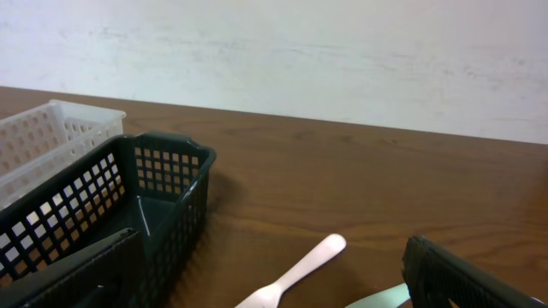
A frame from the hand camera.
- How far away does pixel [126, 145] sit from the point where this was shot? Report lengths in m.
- 0.316 m
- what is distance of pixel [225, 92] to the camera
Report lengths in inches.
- 23.5 in
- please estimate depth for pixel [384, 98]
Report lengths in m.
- 0.570 m
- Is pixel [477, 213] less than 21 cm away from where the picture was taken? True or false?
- false
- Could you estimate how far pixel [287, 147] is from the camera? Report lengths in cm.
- 50.1 cm
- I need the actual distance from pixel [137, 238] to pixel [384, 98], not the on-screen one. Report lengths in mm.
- 571 mm
